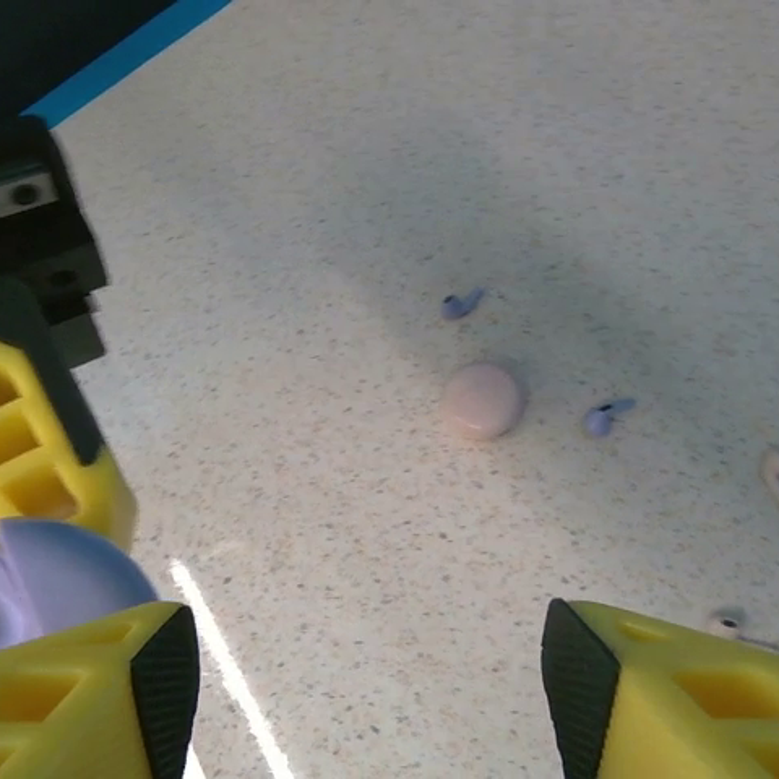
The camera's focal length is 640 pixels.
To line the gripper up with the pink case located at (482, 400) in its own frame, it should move 7.0cm to the right and 9.7cm down.
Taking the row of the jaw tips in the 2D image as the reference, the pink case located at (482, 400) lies above it.
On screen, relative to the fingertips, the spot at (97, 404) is higher.
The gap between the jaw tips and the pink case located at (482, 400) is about 29.5cm.
